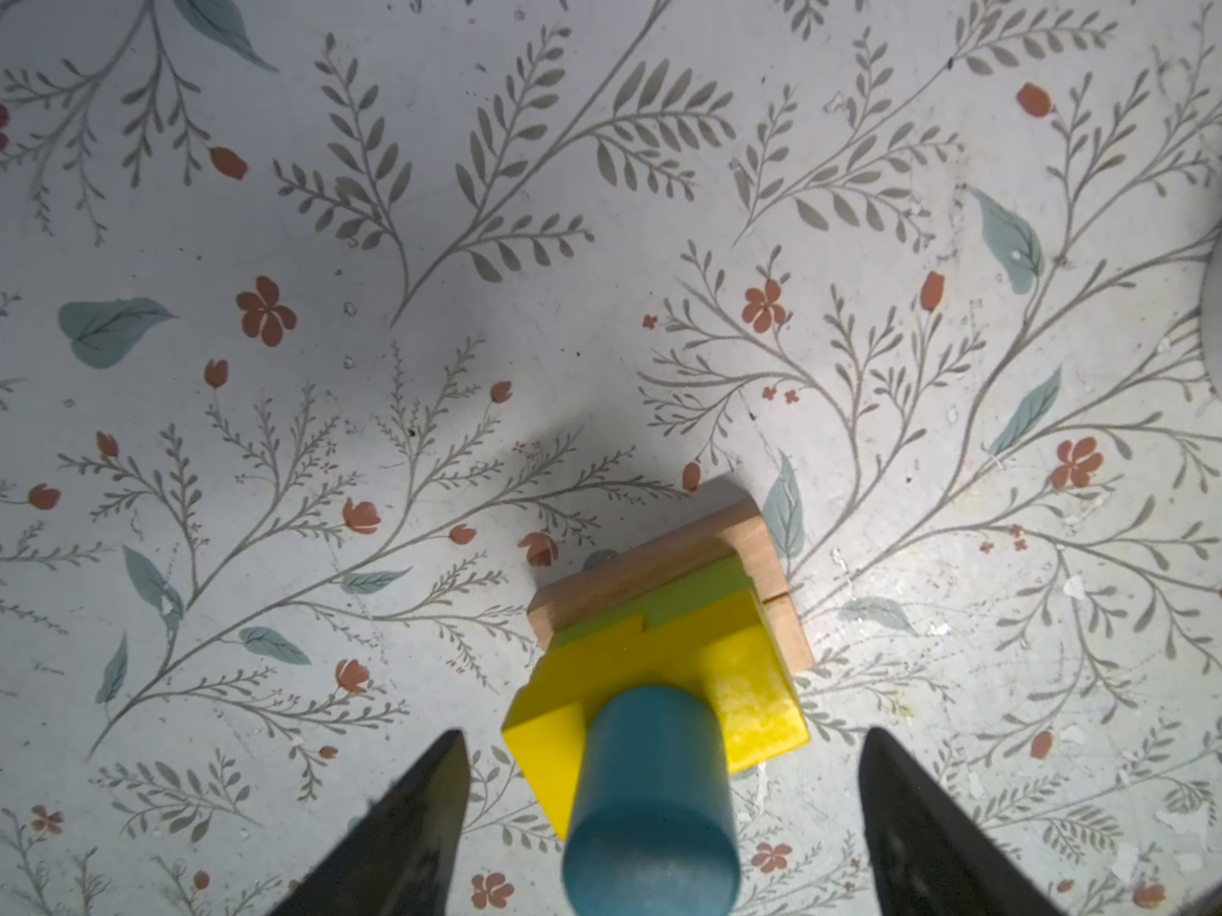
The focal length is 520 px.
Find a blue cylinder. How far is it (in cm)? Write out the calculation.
Position in the image: (649, 853)
Edges: (574, 806), (730, 806)
Apparent span = 730 - 574 = 156 px
True span ≈ 2.6 cm
Depth = focal length * true span / apparent span = 520 * 2.6 / 156 = 8.7 cm
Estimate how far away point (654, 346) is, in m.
0.15
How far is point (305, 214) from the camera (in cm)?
14.4
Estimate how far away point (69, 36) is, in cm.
13.5
